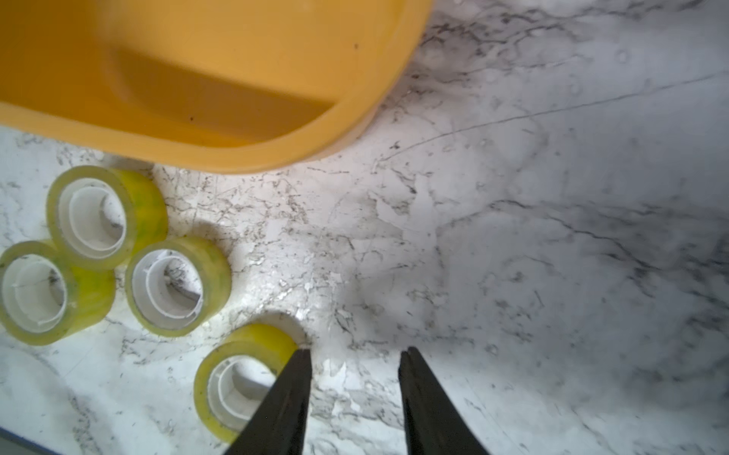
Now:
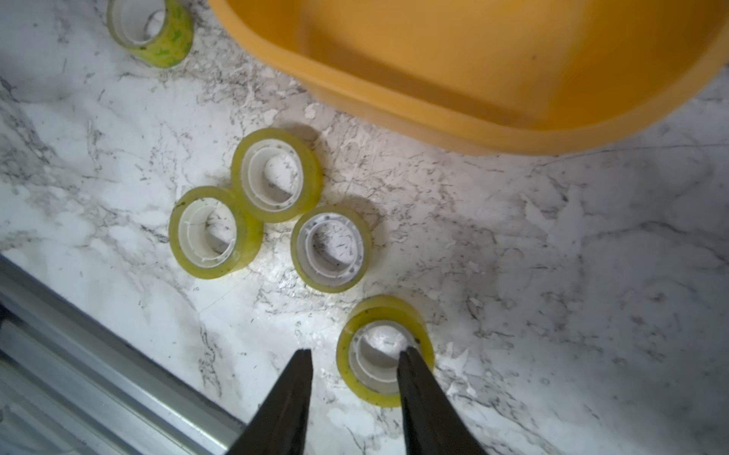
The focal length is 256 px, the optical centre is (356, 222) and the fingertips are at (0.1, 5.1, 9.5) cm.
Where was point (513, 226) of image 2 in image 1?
[367, 227]
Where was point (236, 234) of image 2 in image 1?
[66, 289]
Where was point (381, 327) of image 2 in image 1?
[241, 361]
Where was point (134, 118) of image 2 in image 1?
out of view
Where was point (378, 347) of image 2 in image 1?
[255, 378]
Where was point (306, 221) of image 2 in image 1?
[139, 262]
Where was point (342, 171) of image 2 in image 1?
[186, 198]
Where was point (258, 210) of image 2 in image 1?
[86, 259]
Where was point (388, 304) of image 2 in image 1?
[242, 337]
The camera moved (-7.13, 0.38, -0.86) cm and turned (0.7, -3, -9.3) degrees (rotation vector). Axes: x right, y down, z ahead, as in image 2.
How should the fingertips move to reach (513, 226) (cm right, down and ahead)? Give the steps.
Match in image 1: (367, 227)
Lens distortion: small
Without the rotation = (367, 227) rotated by (-0.7, 3, 9.3) degrees = (379, 233)
Shift in x = 379 - 513 = -134 px
Pixels from centre = 379 - 356 = 23 px
Depth = (focal length * move right - pixels from centre * move ahead) / shift = (256 * (-7.13) - 23 * (-0.86)) / (-134) = (-1825.28 - (-19.78)) / (-134) = -1805.5 / (-134) = 13.5 cm
Right of the camera = (x - centre x) * depth / focal length = (513 - 356) * 13.5 / 256 = 8.3 cm
Down from the camera = (y - centre y) * depth / focal length = (226 - 222) * 13.5 / 256 = 0.2 cm
Offset = (right, down, depth) - fingertips = (8.3, 0.2, 13.5) - (0.1, 5.1, 9.5) = (8.2, -4.9, 4.0) cm
Is that point where the fingertips would close? no
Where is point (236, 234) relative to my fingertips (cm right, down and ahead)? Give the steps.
Match in image 1: (66, 289)
Lens distortion: small
Without the rotation = (66, 289) rotated by (-0.7, 3, 9.3) degrees = (88, 244)
Shift in x = 88 - 236 = -148 px
Pixels from centre = 88 - 356 = -268 px
Depth = (focal length * move right - pixels from centre * move ahead) / shift = (256 * (-7.13) - (-268) * (-0.86)) / (-148) = (-1825.28 - 230.48) / (-148) = -2055.76 / (-148) = 13.9 cm
Right of the camera = (x - centre x) * depth / focal length = (236 - 356) * 13.9 / 256 = -6.5 cm
Down from the camera = (y - centre y) * depth / focal length = (234 - 222) * 13.9 / 256 = 0.7 cm
Offset = (right, down, depth) - fingertips = (-6.5, 0.7, 13.9) - (0.1, 5.1, 9.5) = (-6.6, -4.4, 4.4) cm
Is that point where the fingertips would close? no
